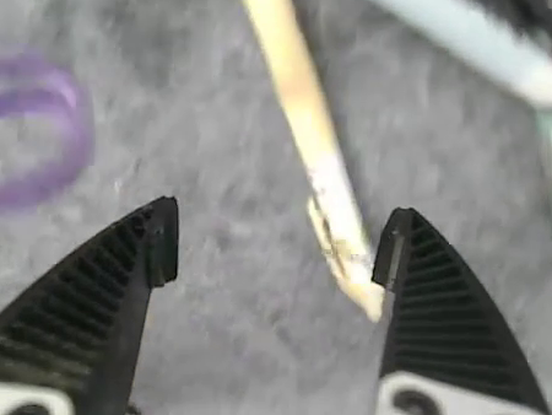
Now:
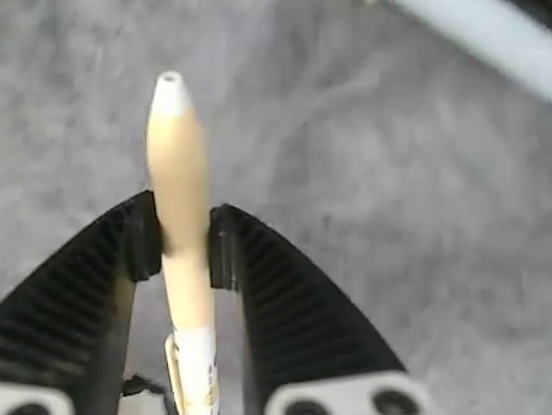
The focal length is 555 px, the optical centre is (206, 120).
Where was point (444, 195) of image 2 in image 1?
[425, 187]
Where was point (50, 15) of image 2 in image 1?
out of view
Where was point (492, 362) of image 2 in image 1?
hidden
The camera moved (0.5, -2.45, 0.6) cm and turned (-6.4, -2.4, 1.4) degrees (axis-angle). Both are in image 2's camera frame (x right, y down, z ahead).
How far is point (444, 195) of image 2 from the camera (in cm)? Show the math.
Same point in image 1: (425, 187)
Lens distortion: small
With the camera's turn undone = (425, 187) rotated by (6.4, 2.4, -1.4) degrees = (452, 120)
Disparity in y = 120 - 195 = -75 px
Pixels from centre = 120 - 120 = 0 px
Depth = (focal length × move down - pixels from centre × move ahead) / disparity = (555 × (-2.45) - 0 × 0.6) / (-75) = (-1359.75 - 0) / (-75) = -1359.75 / (-75) = 18.1 cm
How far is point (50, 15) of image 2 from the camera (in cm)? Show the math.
Same point in image 1: out of view, so can't triangulate
Estimated depth ≈ 15.2 cm
